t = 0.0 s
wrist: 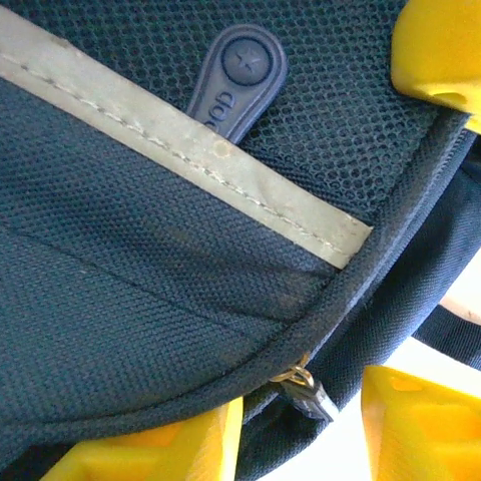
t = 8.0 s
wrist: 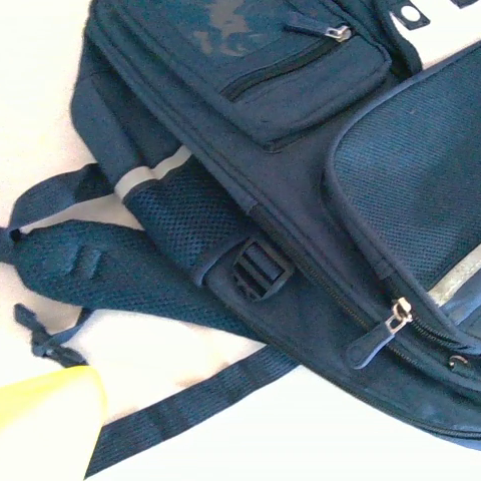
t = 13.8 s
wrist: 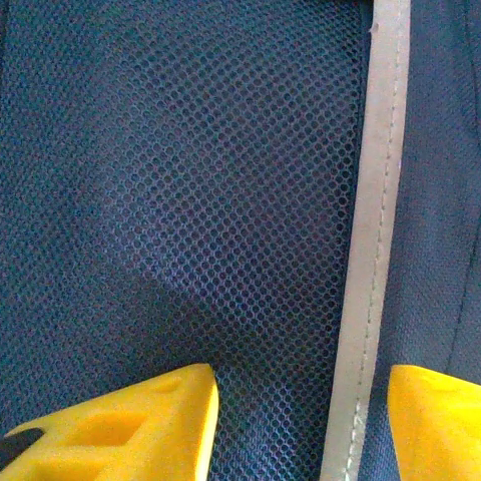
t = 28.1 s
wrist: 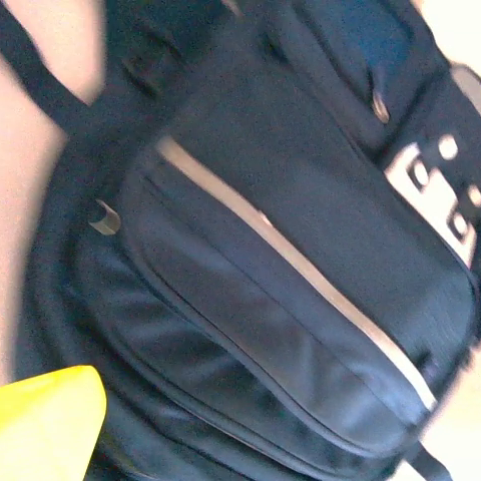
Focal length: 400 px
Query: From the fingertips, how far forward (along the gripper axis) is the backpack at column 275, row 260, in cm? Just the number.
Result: 11.2
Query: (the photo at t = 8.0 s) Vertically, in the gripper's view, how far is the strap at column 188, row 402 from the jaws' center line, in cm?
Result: down by 14.3
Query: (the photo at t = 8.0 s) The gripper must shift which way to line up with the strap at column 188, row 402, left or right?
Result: left
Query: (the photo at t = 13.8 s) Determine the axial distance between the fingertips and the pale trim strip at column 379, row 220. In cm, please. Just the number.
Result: 2.9
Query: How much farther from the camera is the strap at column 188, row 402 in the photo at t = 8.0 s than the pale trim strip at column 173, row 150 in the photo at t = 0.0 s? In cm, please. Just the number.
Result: 19.3
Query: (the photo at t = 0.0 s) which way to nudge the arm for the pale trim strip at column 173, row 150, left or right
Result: left
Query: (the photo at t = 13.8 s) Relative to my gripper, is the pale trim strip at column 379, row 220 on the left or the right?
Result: right
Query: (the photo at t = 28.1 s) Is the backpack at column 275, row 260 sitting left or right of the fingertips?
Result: left
